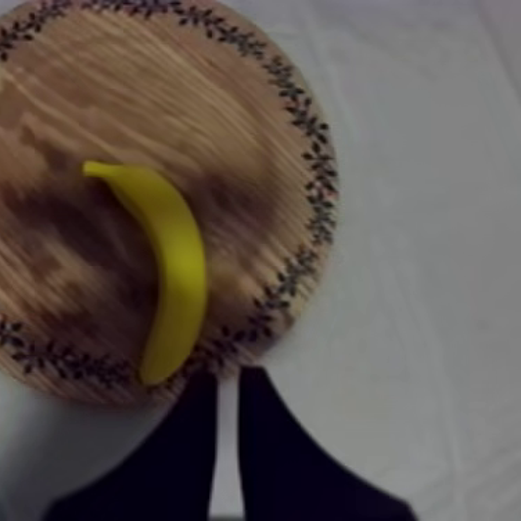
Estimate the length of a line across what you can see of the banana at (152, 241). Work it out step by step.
Real size ≈ 12.4 cm
Edges: (132, 167), (185, 359)
Size in pixels = √((185 − 132)² + (359 − 167)²) = 199 px
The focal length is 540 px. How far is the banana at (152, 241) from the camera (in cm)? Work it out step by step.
Depth = focal length × real size ÷ size in pixels = 540 × 12.4 ÷ 199 = 33.6 cm
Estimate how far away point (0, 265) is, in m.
0.322
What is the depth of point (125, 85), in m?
0.358
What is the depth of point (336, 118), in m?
0.398
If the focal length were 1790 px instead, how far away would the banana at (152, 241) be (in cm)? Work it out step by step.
Depth = focal length × real size ÷ size in pixels = 1790 × 12.4 ÷ 199 = 111.5 cm
